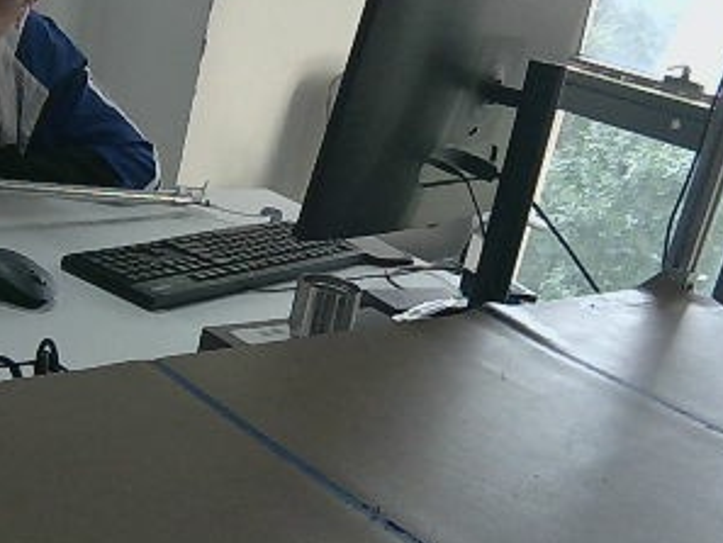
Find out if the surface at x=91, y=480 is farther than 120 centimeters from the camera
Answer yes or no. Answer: No
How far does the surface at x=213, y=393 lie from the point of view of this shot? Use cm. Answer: 77.3 centimeters
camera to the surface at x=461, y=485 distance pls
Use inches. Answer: 28.8 inches
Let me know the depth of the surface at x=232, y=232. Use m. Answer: 1.477 meters
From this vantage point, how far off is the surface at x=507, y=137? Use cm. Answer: 136.2 centimeters
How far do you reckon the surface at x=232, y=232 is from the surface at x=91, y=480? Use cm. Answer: 87.2 centimeters
